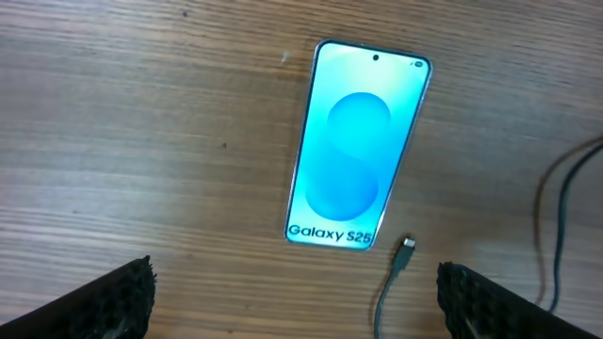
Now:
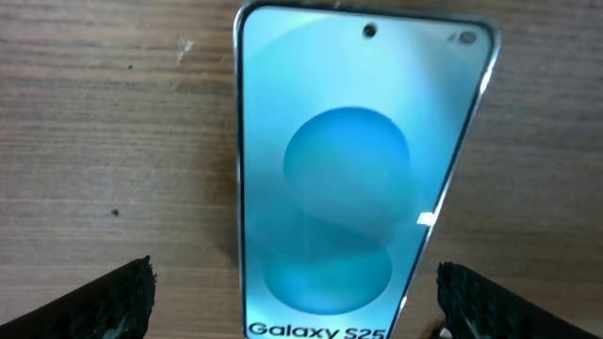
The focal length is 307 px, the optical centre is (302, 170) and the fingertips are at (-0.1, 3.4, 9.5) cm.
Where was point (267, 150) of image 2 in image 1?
[320, 110]
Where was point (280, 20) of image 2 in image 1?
[337, 49]
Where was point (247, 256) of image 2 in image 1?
[298, 176]
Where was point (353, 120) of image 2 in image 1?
[365, 99]
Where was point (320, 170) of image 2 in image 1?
[346, 124]
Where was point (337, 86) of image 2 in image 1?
[359, 81]
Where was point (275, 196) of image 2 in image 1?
[320, 137]
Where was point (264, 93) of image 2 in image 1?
[324, 82]
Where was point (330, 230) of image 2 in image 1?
[347, 160]
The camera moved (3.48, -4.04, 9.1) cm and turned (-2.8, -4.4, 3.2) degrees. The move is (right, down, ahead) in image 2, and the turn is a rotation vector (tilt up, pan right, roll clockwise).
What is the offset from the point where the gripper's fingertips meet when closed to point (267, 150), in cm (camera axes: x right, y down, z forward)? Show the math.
Match in image 1: (320, 110)
Lens distortion: small
Without the rotation = (320, 110) rotated by (2.8, 4.4, -3.2) degrees = (340, 92)
Disparity in x = 340 - 267 = 73 px
Pixels from centre = 340 - 302 = 38 px
Depth = (focal length * move right - pixels from centre * move ahead) / disparity = (307 * 3.48 - 38 * 9.1) / 73 = (1068.36 - 345.8) / 73 = 722.56 / 73 = 9.9 cm
Right of the camera = (x - centre x) * depth / focal length = (267 - 302) * 9.9 / 307 = -1.1 cm
Down from the camera = (y - centre y) * depth / focal length = (150 - 170) * 9.9 / 307 = -0.6 cm
Offset = (right, down, depth) - fingertips = (-1.1, -0.6, 9.9) - (-0.1, 3.4, 9.5) = (-1.0, -4.0, 0.4) cm
If I closed now, would that point be between the fingertips? no
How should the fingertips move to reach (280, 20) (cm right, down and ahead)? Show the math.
Match in image 1: (337, 49)
Lens distortion: small
Without the rotation = (337, 49) rotated by (2.8, 4.4, -3.2) degrees = (355, 27)
Disparity in x = 355 - 280 = 75 px
Pixels from centre = 355 - 302 = 53 px
Depth = (focal length * move right - pixels from centre * move ahead) / disparity = (307 * 3.48 - 53 * 9.1) / 75 = (1068.36 - 482.3) / 75 = 586.06 / 75 = 7.8 cm
Right of the camera = (x - centre x) * depth / focal length = (280 - 302) * 7.8 / 307 = -0.6 cm
Down from the camera = (y - centre y) * depth / focal length = (20 - 170) * 7.8 / 307 = -3.8 cm
Offset = (right, down, depth) - fingertips = (-0.6, -3.8, 7.8) - (-0.1, 3.4, 9.5) = (-0.5, -7.2, -1.7) cm
If I closed now, would that point be between the fingertips? no
